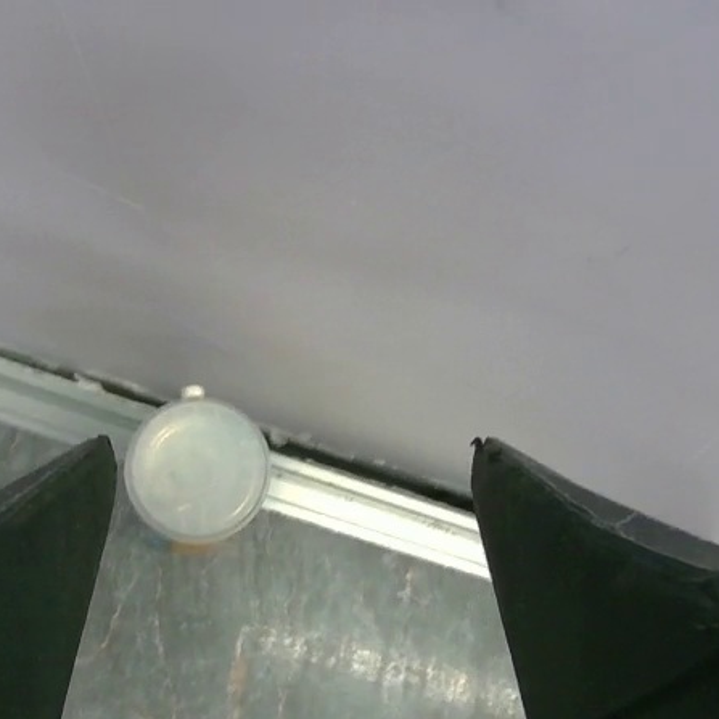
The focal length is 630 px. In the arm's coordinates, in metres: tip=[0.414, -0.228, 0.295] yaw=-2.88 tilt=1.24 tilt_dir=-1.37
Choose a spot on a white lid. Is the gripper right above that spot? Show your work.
White lid: pixel (197, 467)
Where the gripper would land: (239, 532)
Gap right in the image ≈ -0.019 m
Gap up in the image ≈ 0.028 m
Image right, in the arm's axes = (cos(yaw), sin(yaw)) = (cos(-2.88), sin(-2.88)) = (-0.966, -0.259)
Image up, in the arm's axes = (-sin(yaw), cos(yaw)) = (0.259, -0.966)
Move = gap right × image right + gap up × image up = -0.019 × (-0.966, -0.259) + 0.028 × (0.259, -0.966) = (0.026, -0.022) m
Goal = tip + move = (0.414, -0.228) + (0.026, -0.022) = (0.440, -0.250) m
Distance to move = √(0.026² + (-0.022)²) = 0.034 m
Lined up (within 0.02 m)? 0.034 ≥ 0.02, so no
